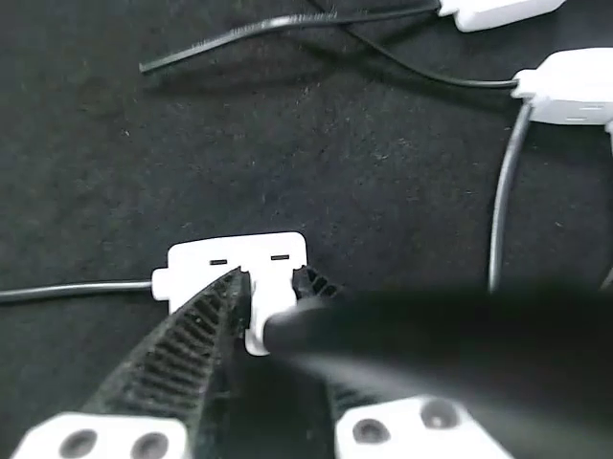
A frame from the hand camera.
Prompt: Does the spot at (352, 430) appear closer to the camera than the spot at (301, 27) in this picture?
Response: yes

Prompt: How far back from the lens is the slotted white block near (235, 261), in millimetres?
Response: 151

Prompt: What is the distance between the camera and the spot at (351, 142), in millimetres?
Response: 180

